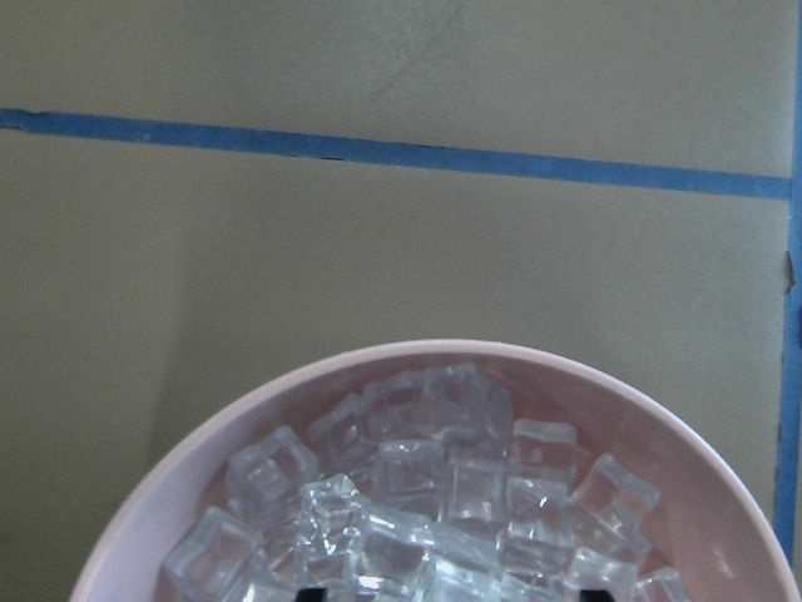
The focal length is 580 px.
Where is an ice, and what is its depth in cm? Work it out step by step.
Pixel: (204, 565)
Edge pixels: (184, 539), (239, 577)
Apparent span = sqrt((239 - 184)^2 + (577 - 539)^2) = 67 px
Actual span ≈ 2.2 cm
Distance from the camera = focal length * actual span / apparent span = 580 * 2.2 / 67 = 19.0 cm
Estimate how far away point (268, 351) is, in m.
0.245
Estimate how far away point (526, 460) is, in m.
0.201
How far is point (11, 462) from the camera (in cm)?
23.7
